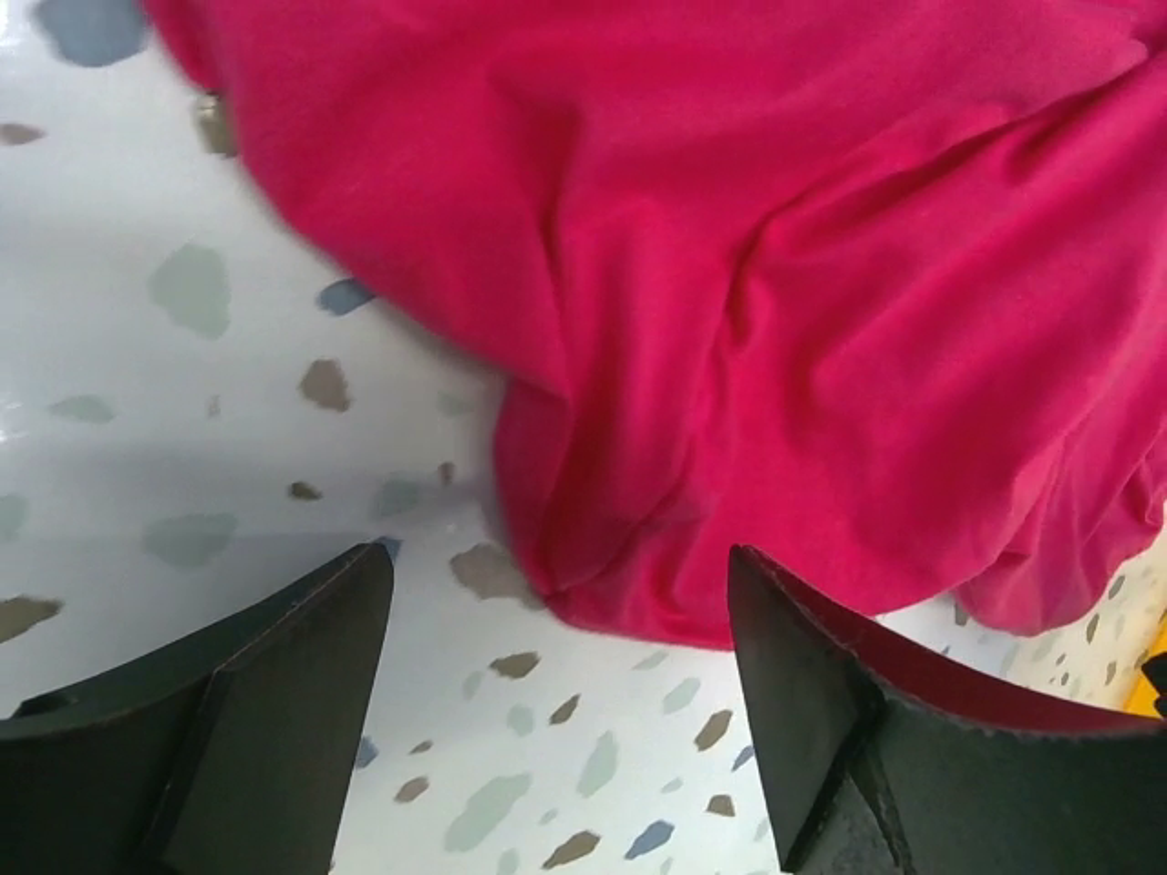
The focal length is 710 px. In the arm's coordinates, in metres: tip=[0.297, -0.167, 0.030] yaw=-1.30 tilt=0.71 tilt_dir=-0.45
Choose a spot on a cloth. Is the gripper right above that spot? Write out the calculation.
Cloth: at (766, 310)
Where the gripper would land: (536, 542)
Error right in the picture: about 0.052 m
Error up in the picture: about 0.049 m
Picture right, in the arm's axes = (cos(yaw), sin(yaw)) = (cos(-1.30), sin(-1.30)) = (0.267, -0.964)
Picture up, in the arm's axes = (-sin(yaw), cos(yaw)) = (0.964, 0.267)
Move = error right * picture right + error up * picture up = 0.052 * (0.267, -0.964) + 0.049 * (0.964, 0.267) = (0.061, -0.037) m
New position = tip + move = (0.297, -0.167) + (0.061, -0.037) = (0.358, -0.204) m
Length of the move = sqrt(0.061^2 + (-0.037)^2) = 0.071 m
Lined up (within 0.02 m)? 0.071 >= 0.02, so no
